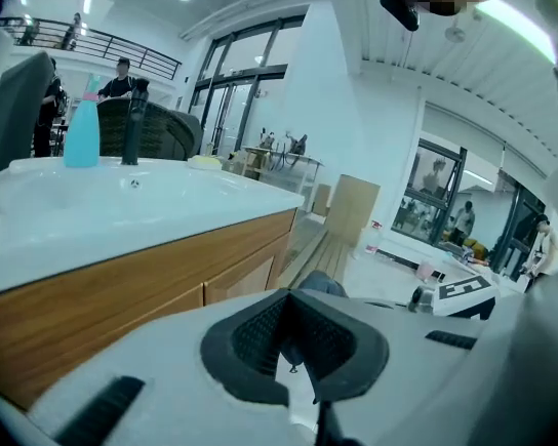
Operator: The point at [365, 195] is how far from the camera, in m?
Robot: 2.06 m
Operator: For this image, determine the depth of the point at [394, 256]. Measure in m.
Robot: 2.09 m
Operator: Find out if the point at [174, 86] is farther than 8 m from the camera
Yes or no?
Robot: no
Operator: How far from the camera would you say the point at [318, 240] is, in m?
Robot: 1.72 m
Operator: which one closer to camera, the point at [232, 77] or the point at [354, 132]?
Robot: the point at [354, 132]
Operator: From this vantage point, how far off is the point at [350, 181], in m?
Robot: 2.13 m
Operator: How much distance lies between the point at [318, 240] and the point at [365, 195], point to point, in m?
Robot: 1.08 m
